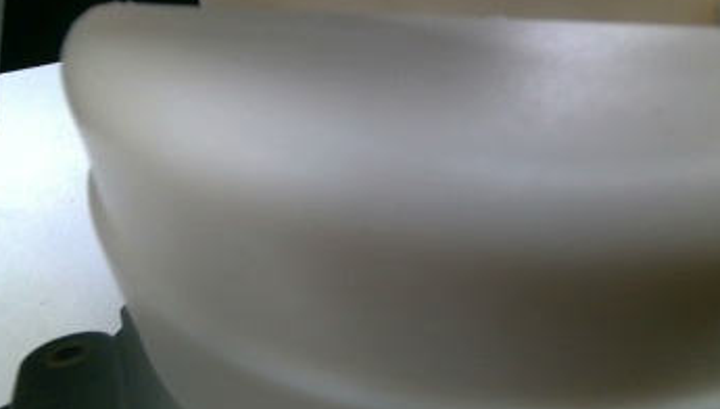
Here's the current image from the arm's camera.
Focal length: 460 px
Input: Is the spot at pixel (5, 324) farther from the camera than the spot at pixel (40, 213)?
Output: No
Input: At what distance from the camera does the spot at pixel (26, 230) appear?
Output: The spot at pixel (26, 230) sits 20.2 centimetres from the camera.
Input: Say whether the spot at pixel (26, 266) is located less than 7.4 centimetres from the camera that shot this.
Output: No
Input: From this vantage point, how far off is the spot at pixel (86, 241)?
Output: The spot at pixel (86, 241) is at a depth of 19.6 centimetres.
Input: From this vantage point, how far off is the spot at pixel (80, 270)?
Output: The image puts the spot at pixel (80, 270) at a depth of 18.2 centimetres.
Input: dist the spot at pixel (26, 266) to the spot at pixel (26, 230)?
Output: Going straight from the spot at pixel (26, 266) to the spot at pixel (26, 230) covers 2.5 centimetres.
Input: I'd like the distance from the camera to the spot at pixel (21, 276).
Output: Seen from the camera, the spot at pixel (21, 276) lies at a depth of 18.0 centimetres.
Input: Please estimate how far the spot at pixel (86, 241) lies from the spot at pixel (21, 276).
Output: The segment joining the spot at pixel (86, 241) and the spot at pixel (21, 276) has a length of 2.5 centimetres.
